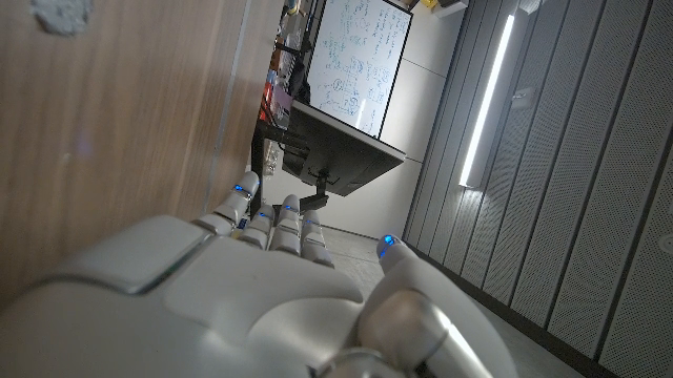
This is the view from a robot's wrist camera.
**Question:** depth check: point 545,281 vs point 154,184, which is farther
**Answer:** Point 545,281

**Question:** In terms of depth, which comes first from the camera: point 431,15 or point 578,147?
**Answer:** Point 578,147

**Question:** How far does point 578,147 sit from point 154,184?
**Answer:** 1.83 m

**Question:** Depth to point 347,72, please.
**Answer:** 2.05 m

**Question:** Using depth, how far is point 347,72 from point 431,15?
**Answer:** 1.19 m

